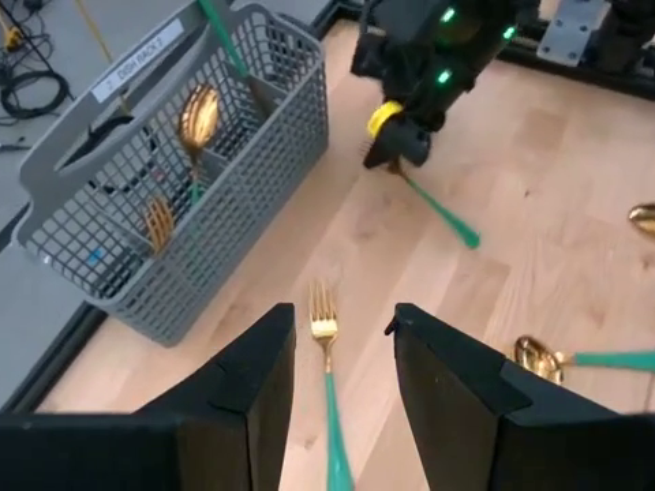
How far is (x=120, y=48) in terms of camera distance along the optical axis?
76.86 inches

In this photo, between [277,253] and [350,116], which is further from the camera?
[350,116]

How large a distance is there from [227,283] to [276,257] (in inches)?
2.34

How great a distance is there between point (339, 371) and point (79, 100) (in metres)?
0.317

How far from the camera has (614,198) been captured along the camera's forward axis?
48.4 centimetres

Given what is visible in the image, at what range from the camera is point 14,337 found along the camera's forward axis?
1.334 metres

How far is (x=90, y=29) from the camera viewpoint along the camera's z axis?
2026 millimetres

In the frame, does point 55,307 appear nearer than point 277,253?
No

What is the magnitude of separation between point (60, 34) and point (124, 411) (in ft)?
7.445

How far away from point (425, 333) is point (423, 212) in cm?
41.6

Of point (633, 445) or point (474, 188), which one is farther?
point (474, 188)

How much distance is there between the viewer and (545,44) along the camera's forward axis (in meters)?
0.569

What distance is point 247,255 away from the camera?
0.483 meters

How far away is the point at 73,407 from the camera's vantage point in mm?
420

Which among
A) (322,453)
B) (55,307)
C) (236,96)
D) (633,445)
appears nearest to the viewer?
(633,445)

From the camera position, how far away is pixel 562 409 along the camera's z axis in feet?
0.196

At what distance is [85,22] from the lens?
81.13 inches

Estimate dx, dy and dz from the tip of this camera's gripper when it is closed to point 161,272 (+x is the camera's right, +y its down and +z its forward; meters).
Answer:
(-0.141, 0.002, 0.245)

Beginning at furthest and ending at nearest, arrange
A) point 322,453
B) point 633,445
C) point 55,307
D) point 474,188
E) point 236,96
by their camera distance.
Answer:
point 55,307 > point 474,188 > point 236,96 > point 322,453 > point 633,445

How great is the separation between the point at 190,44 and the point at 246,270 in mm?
229

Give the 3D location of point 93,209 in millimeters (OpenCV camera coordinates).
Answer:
(-205, -32, 377)

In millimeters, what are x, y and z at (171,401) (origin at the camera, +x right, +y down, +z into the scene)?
(-21, 21, 59)

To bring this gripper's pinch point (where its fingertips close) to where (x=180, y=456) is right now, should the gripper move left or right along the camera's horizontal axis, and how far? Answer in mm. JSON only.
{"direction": "left", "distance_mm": 17}

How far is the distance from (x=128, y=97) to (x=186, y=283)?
16.7cm

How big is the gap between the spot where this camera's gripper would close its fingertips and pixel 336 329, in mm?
331

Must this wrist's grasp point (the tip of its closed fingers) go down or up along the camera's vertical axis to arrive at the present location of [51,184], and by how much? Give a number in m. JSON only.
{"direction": "up", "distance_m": 0.067}

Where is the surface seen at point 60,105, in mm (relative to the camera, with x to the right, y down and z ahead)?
(-1129, -592, 1810)
